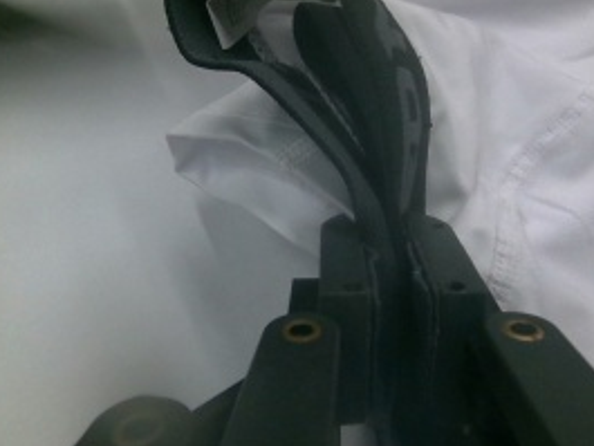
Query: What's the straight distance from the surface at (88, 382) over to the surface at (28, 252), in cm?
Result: 5.6 cm or so.
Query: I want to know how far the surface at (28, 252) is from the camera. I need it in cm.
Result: It's 18.1 cm away.
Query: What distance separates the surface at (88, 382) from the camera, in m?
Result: I'd say 0.156 m.
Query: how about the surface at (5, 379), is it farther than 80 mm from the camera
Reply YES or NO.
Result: YES
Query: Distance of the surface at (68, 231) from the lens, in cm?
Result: It's 18.6 cm away.
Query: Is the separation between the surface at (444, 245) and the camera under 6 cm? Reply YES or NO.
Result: NO
